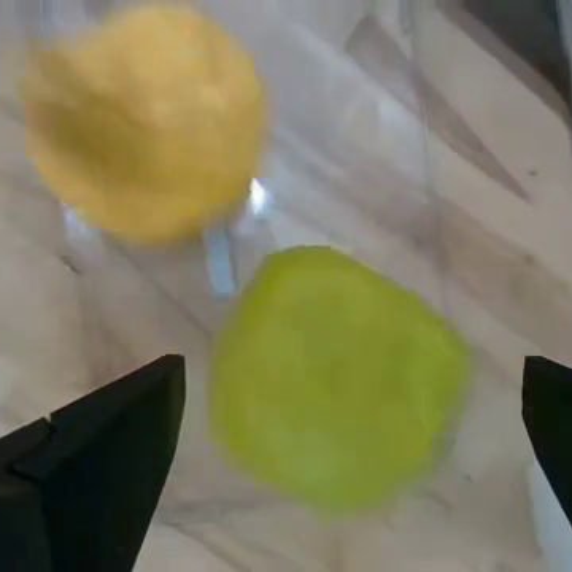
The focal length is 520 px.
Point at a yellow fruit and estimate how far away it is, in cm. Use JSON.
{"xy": [140, 89], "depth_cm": 14.7}
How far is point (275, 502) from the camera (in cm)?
21.5
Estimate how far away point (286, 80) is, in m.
0.21
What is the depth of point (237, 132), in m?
0.16
